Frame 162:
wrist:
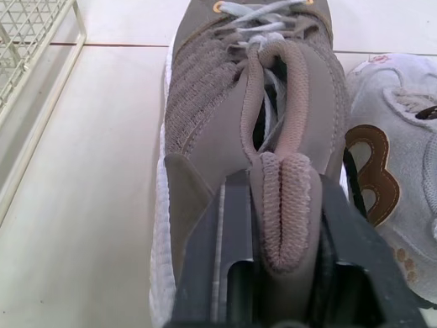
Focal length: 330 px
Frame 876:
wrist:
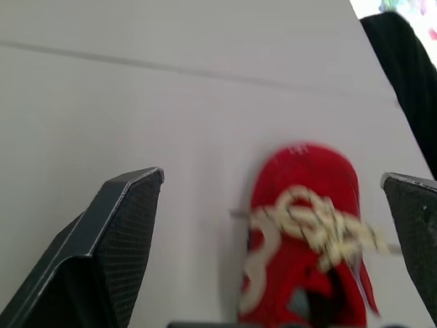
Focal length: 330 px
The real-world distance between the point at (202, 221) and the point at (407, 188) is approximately 138 mm.
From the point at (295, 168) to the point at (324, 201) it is 30 mm.
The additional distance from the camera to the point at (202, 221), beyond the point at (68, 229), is 141 mm.
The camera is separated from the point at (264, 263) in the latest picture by 172 mm.
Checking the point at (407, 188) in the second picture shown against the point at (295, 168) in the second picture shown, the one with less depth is the point at (407, 188) in the second picture shown.
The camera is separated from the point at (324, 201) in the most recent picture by 193 mm.
